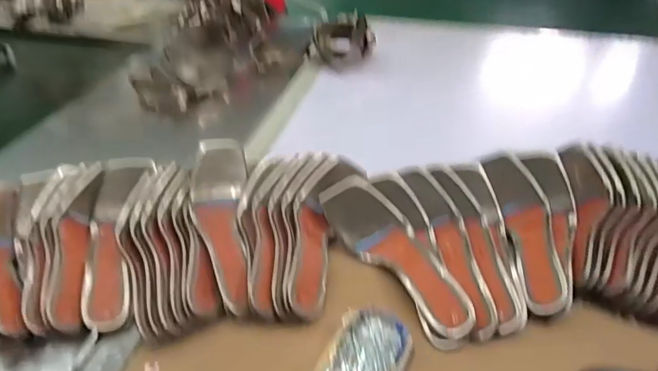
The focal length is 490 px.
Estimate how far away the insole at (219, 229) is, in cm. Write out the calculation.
Edge pixels: (224, 138), (225, 309)
Physical size ≈ 21.5 cm
Size in pixels = sqrt((225 - 224)^2 + (309 - 138)^2) = 171 px
Distance = focal length * physical size / size in pixels = 490 * 21.5 / 171 = 61.6 cm
